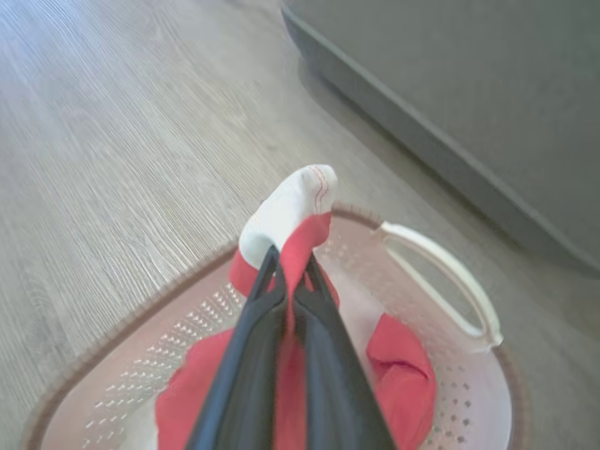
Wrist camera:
Q1. Find the distance between point 154,222 and the camera.
A1. 39.0 cm

Q2. How far apart are point 239,97 and point 128,212 in real space, point to point?
A2. 24.2 cm

Q3. In this photo, does point 49,418 lie less than 30 cm from the point the shot was taken from? (yes/no)
A3. yes

Q4. Guess how far point 128,212 is from the lens.
A4. 39.1 cm

Q5. How much distance separates the camera from point 188,117?
A5. 45.5 cm

Q6. Given point 493,268 and point 239,97, return the one closer to the camera.
A6. point 493,268

Q7. Give me the depth of point 364,137.
A7. 47.0 cm

Q8. Between point 364,137 and point 154,222, what's the distance?
A8. 32.6 cm

